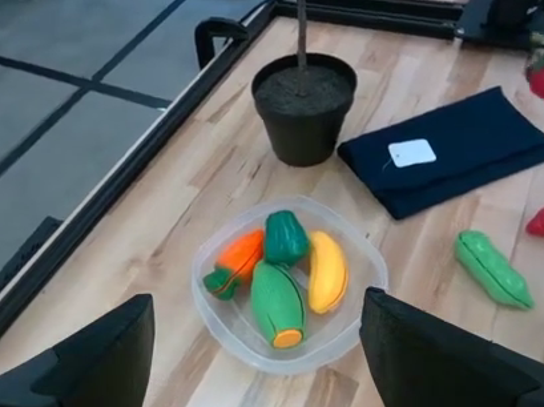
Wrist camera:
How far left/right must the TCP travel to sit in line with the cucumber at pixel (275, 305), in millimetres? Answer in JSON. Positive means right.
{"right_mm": 46}
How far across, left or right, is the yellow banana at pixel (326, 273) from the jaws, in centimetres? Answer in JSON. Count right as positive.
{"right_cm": 9.9}
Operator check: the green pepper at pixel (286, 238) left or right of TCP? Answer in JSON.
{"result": "right"}
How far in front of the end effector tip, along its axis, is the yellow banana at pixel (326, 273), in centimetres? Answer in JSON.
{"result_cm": 28.9}
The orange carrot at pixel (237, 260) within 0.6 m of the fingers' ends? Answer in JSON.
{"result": true}
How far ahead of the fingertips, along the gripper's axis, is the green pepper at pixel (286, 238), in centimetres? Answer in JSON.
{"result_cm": 30.7}
